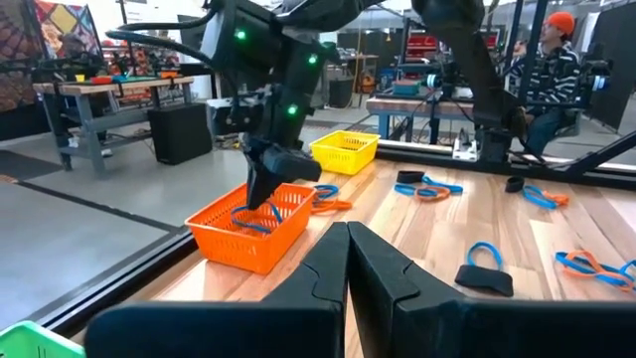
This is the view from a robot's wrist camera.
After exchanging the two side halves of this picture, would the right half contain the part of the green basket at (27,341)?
yes
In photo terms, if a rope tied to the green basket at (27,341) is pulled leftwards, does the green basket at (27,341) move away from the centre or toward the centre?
away from the centre
